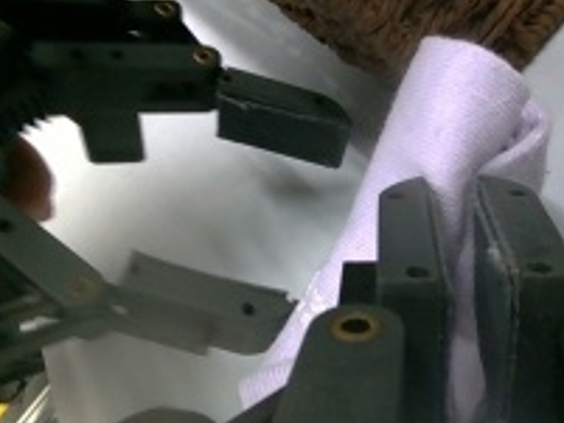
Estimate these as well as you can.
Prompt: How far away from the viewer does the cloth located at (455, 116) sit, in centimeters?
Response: 9.5 centimeters

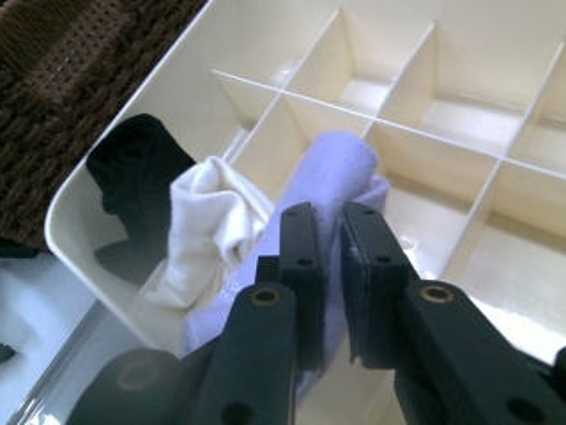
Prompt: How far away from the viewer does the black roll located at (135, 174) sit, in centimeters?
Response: 18.7 centimeters

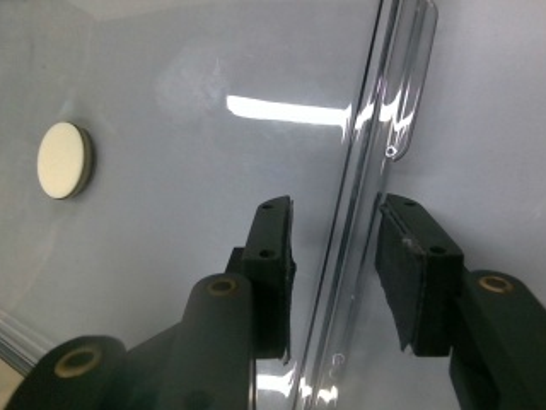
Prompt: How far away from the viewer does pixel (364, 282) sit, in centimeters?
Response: 10.9 centimeters

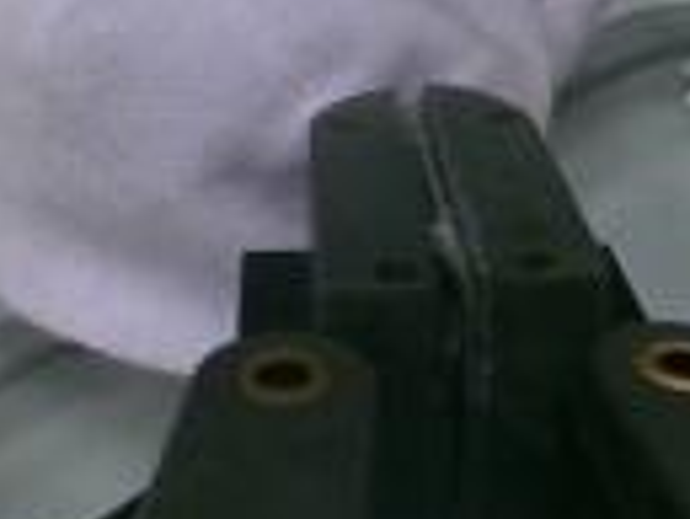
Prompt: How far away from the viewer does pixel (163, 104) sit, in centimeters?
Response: 10.0 centimeters

